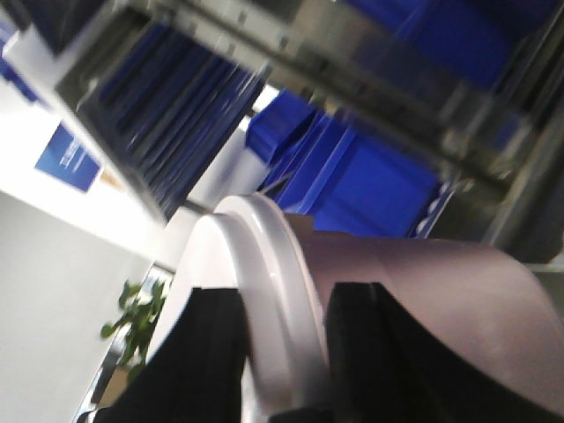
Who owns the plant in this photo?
Can't tell from the photo
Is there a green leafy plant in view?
Yes, there is a green leafy plant on the left side.
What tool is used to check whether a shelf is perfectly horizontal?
A spirit level
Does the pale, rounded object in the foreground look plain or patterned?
Mostly plain
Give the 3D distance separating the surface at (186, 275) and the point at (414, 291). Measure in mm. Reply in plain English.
It's about 82 millimetres.
